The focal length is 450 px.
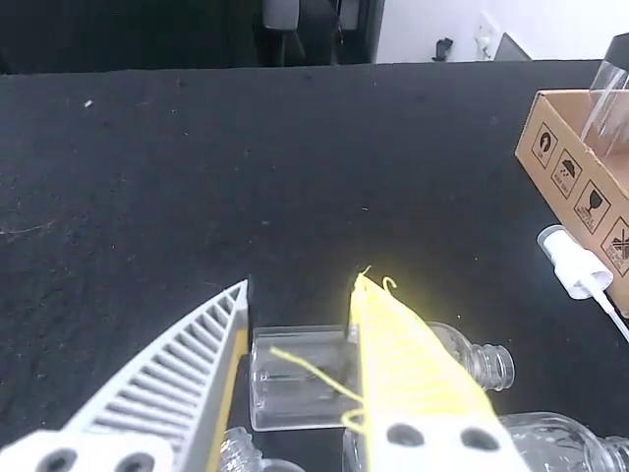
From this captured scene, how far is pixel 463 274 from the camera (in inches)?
10.33

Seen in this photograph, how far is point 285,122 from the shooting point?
1.268 ft

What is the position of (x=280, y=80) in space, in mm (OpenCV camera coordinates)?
(-23, -149, 441)

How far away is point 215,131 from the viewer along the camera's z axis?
1.240 ft

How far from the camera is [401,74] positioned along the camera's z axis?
446 mm

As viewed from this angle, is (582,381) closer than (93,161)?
Yes

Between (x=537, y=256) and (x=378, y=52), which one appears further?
(x=378, y=52)

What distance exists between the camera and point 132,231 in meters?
0.29

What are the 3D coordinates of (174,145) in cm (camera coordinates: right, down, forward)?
(-10.6, -7.0, 36.4)

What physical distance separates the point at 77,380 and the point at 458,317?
19.7 centimetres

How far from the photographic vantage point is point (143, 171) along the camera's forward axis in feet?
1.11

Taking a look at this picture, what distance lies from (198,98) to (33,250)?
0.673 ft

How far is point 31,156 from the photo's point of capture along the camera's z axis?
13.97 inches

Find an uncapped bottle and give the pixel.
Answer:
(294, 393)

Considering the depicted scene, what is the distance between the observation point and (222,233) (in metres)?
0.29

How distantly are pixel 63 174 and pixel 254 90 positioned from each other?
18.5 cm

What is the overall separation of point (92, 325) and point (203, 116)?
8.57 inches

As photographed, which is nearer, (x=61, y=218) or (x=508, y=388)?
(x=508, y=388)
